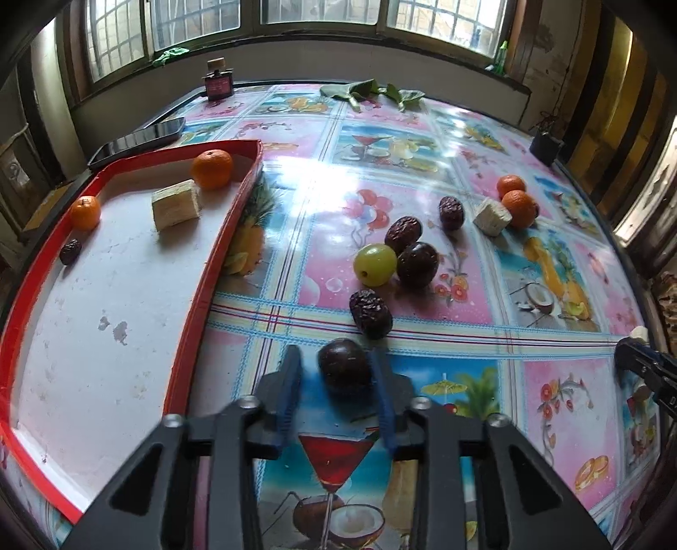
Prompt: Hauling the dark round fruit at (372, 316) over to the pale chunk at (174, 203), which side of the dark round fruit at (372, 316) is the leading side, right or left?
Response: left

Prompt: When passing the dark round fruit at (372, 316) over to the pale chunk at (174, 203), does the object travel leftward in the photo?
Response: yes

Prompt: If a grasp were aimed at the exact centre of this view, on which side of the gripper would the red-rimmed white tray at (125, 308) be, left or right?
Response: left

